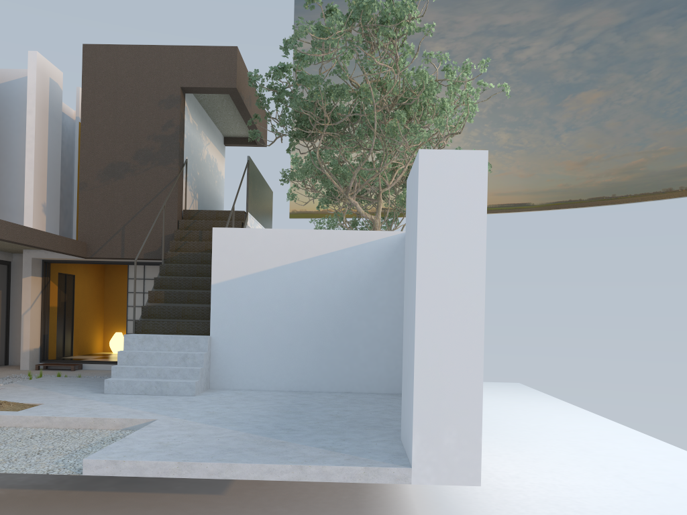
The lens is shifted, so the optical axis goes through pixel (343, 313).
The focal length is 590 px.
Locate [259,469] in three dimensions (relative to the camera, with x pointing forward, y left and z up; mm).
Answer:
(4179, 594, -1103)

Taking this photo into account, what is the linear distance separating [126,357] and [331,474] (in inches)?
185

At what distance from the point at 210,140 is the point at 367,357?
693cm

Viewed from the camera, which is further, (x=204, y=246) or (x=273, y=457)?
(x=204, y=246)

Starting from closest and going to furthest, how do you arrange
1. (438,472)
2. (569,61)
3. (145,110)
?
(438,472) < (145,110) < (569,61)

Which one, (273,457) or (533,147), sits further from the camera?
(533,147)

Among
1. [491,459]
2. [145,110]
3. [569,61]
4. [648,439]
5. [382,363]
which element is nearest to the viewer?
[491,459]

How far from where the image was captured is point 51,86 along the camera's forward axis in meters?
11.3

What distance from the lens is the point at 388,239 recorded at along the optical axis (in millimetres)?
8194

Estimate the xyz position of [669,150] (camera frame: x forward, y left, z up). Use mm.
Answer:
(17561, -9677, 4833)

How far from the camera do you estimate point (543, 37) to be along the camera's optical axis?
19988mm

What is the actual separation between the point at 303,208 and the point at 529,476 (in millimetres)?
17260

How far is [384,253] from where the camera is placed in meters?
8.20

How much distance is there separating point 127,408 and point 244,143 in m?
8.95

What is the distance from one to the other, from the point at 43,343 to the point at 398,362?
706 cm

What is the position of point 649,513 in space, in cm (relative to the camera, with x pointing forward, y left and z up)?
(562, -290, -190)

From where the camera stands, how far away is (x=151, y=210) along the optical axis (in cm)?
1040

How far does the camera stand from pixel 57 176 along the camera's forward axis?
1160 cm

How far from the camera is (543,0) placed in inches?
787

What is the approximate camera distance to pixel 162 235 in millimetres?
10391

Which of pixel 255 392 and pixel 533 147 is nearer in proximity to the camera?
pixel 255 392

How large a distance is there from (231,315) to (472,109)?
4.67m

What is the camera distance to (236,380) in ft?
27.0
